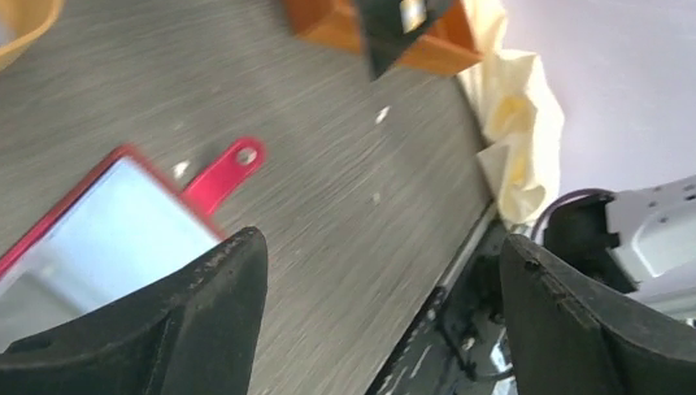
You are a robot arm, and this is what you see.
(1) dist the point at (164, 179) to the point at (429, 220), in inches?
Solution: 10.9 inches
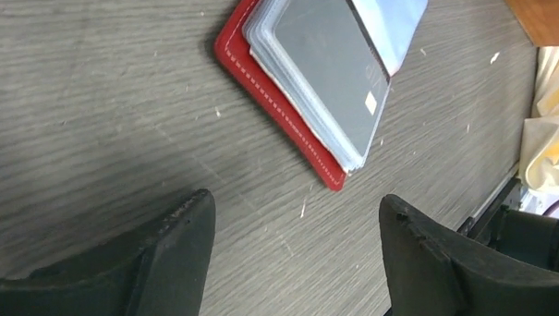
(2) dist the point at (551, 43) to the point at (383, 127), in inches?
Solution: 15.0 inches
